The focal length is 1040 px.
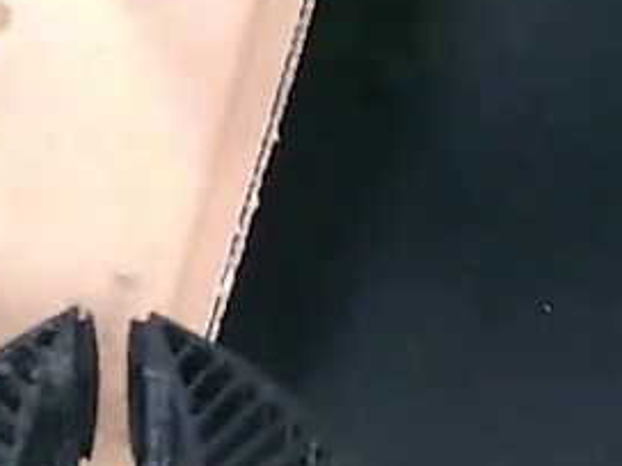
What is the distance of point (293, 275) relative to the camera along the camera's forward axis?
0.684ft

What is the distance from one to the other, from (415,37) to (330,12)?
0.055ft

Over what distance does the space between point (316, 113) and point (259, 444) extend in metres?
0.11

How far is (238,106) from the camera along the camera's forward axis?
198 mm

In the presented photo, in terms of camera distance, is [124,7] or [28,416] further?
[124,7]

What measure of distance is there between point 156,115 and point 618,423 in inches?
4.37

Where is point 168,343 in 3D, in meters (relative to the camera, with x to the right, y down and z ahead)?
(-0.017, 0.014, 0.125)

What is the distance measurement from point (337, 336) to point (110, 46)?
73 millimetres

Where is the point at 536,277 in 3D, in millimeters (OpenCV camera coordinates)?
(44, 9, 213)

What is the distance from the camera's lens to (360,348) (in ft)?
0.70

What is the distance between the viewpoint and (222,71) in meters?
0.20

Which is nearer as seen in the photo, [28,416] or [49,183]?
[28,416]

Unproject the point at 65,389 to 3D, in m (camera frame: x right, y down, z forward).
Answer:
(-0.028, 0.018, 0.118)

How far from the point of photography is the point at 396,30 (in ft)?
0.66

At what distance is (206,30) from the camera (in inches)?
7.77

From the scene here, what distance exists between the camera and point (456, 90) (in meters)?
0.20

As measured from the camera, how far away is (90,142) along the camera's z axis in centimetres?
19.9

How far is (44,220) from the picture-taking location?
0.20 meters

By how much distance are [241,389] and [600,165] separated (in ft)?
0.39

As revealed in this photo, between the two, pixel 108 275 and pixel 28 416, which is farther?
pixel 108 275
